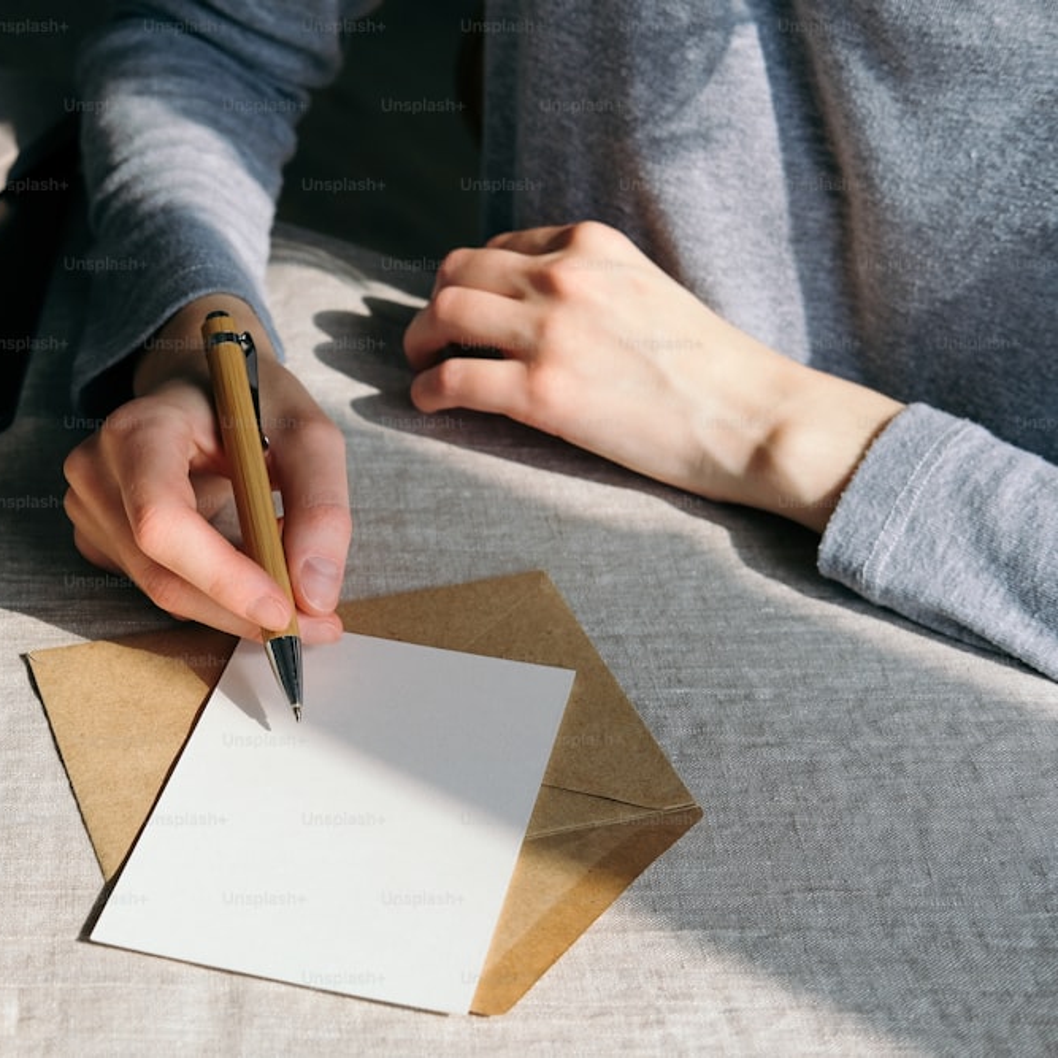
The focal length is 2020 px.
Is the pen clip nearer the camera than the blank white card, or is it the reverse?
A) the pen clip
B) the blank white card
B
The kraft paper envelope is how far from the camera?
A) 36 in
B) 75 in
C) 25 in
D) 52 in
C
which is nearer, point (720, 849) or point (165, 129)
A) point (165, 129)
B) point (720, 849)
B
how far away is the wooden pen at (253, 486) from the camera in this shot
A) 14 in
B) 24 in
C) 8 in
B
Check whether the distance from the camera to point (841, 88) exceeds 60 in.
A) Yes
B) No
B
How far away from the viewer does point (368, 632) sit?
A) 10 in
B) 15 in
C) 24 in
C
